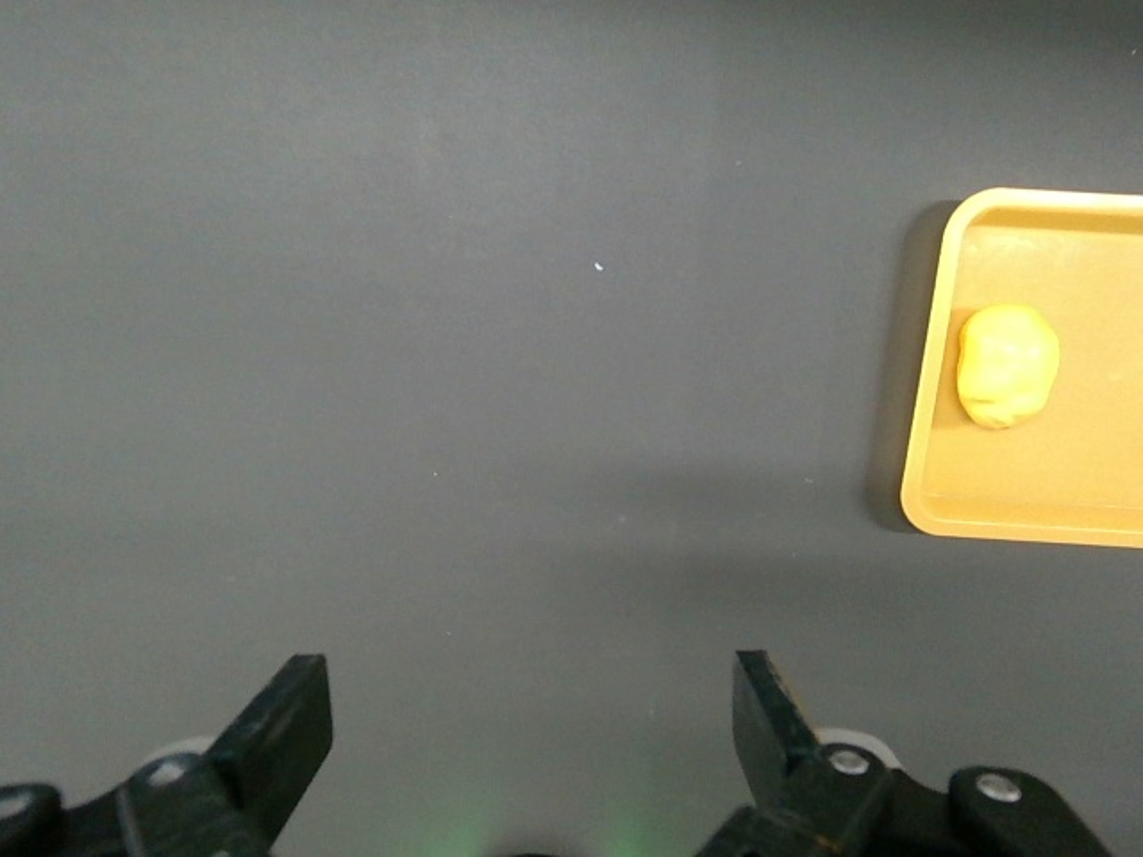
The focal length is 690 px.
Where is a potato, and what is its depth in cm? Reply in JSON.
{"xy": [1008, 365], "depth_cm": 49.1}
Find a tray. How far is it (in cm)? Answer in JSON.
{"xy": [929, 447], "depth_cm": 56.0}
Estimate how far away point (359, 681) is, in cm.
62.7
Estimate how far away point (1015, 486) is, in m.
0.565
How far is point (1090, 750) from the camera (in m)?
0.621
